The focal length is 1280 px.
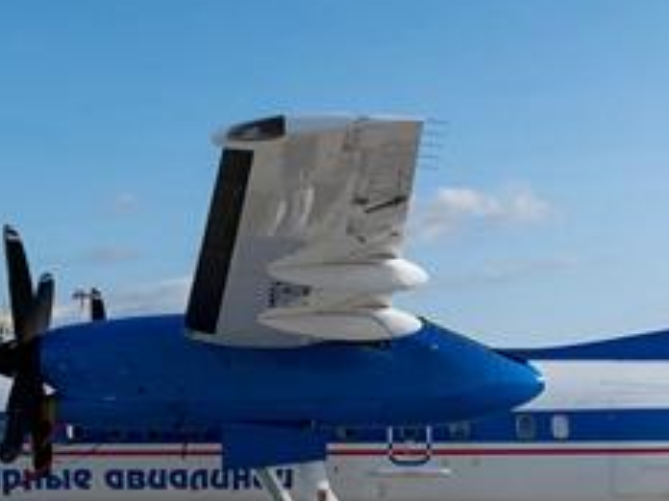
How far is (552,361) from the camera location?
16.3 m

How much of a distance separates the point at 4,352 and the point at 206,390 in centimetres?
226

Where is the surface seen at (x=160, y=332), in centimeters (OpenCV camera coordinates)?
(-186, 89, 1375)

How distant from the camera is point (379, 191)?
38.2ft

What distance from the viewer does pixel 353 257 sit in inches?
492

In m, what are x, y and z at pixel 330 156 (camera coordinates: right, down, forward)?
(-0.03, -0.79, 11.17)

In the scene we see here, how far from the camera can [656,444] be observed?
15585 mm

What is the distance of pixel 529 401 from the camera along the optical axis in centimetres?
1488

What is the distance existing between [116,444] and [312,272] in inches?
170

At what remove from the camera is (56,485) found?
15414mm

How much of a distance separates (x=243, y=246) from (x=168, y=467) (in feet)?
13.7

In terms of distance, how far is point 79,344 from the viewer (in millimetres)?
13754

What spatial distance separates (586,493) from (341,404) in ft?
12.1

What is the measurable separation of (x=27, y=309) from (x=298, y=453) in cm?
333

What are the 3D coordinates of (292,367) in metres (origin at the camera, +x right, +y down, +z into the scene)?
(-0.45, 1.28, 13.93)

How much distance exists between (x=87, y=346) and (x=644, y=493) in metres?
7.02

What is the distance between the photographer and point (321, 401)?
13964 millimetres

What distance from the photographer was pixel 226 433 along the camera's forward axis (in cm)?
1411

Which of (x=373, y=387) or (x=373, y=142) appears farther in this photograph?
(x=373, y=387)
